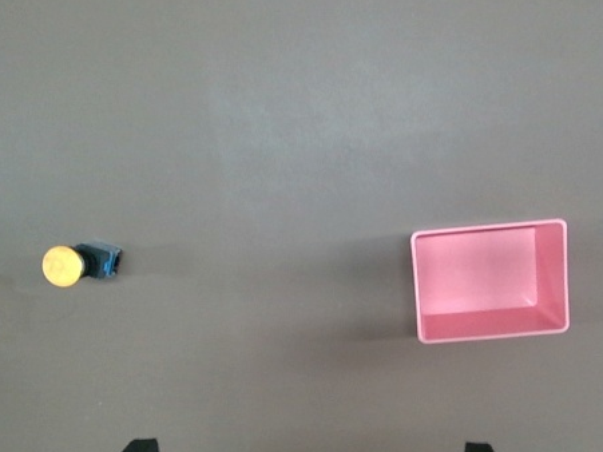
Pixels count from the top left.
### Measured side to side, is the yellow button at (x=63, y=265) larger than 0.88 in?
Yes

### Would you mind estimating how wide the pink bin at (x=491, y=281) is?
6.0 in

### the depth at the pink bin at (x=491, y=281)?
Roughly 21.9 in.

